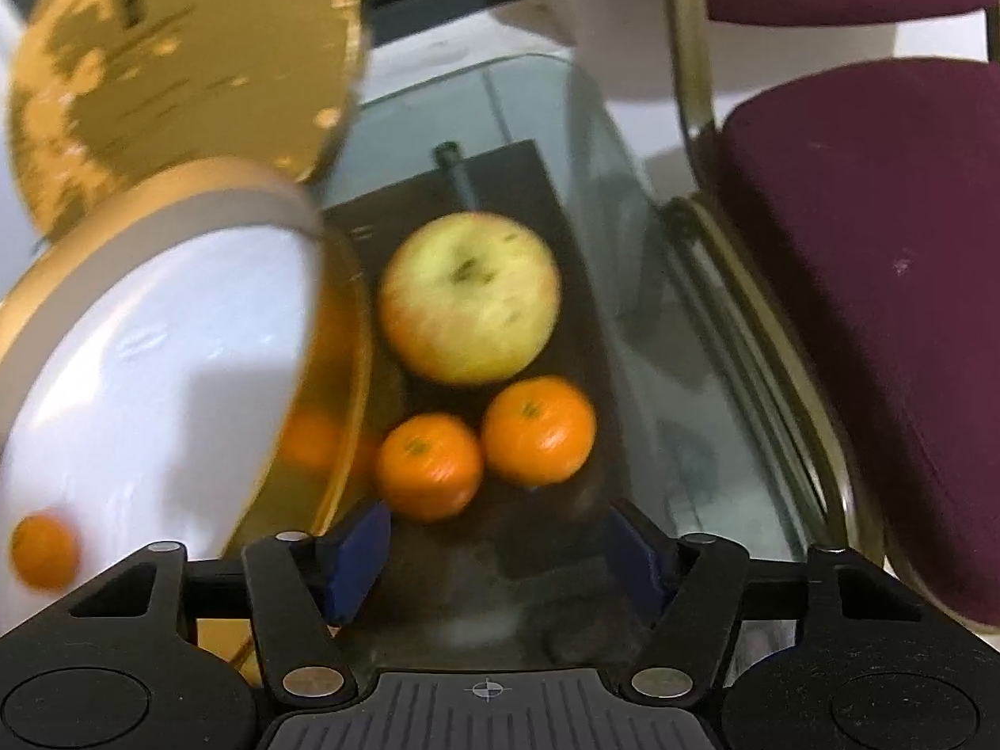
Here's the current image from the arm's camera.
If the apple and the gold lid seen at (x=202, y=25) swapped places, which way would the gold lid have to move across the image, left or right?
right
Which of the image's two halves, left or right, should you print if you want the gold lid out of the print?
right
